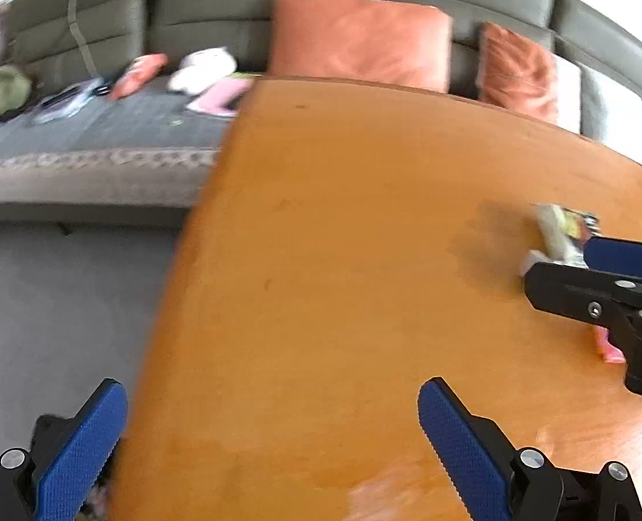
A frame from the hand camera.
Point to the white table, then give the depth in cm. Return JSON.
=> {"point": null, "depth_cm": null}
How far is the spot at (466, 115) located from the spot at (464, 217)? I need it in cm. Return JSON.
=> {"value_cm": 20.9}
